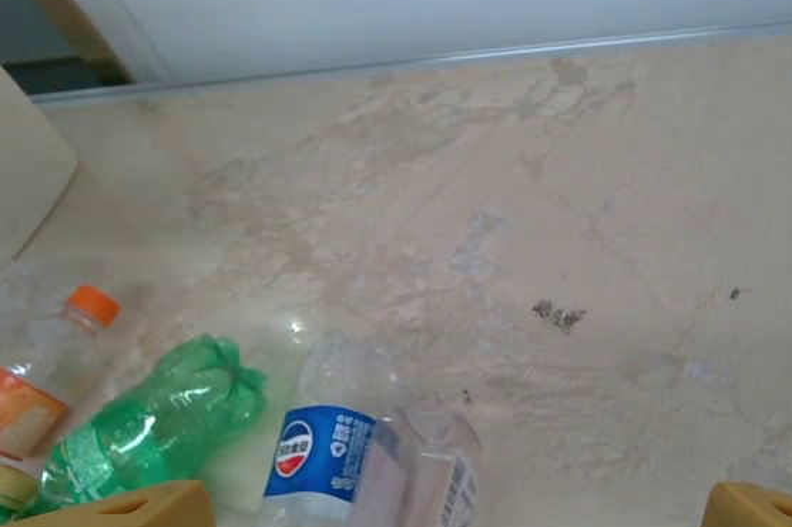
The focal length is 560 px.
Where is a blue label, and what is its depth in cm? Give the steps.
Location: (321, 450)
Edge pixels: (311, 490), (333, 406)
Span in the image = √((333 - 311)² + (490 - 406)²) = 87 px
Actual span ≈ 3.9 cm
Depth = focal length × actual span / span in the image = 560 × 3.9 / 87 = 25.1 cm
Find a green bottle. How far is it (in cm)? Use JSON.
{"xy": [153, 436], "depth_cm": 28.9}
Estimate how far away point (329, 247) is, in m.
0.416
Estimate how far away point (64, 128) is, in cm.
62.6
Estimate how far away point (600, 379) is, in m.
0.307
